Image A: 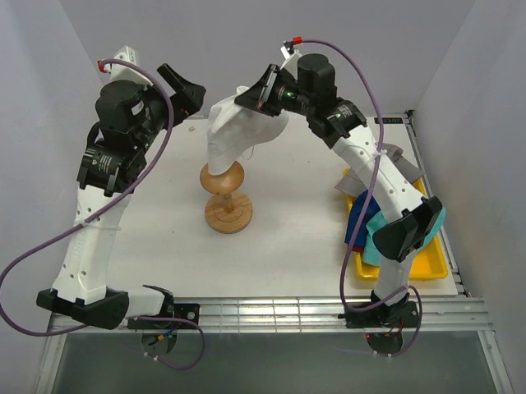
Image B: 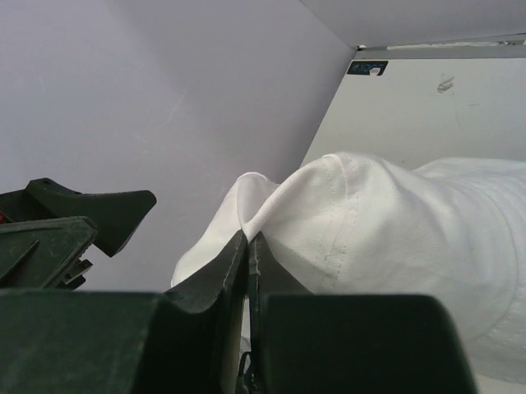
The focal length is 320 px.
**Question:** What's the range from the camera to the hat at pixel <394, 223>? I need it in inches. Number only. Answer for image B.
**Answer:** 6.3

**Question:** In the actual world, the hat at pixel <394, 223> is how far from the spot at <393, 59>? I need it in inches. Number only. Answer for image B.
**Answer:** 25.7

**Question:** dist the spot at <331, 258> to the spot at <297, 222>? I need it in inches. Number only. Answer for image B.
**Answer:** 1.0

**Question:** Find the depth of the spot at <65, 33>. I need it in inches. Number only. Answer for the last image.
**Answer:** 21.0

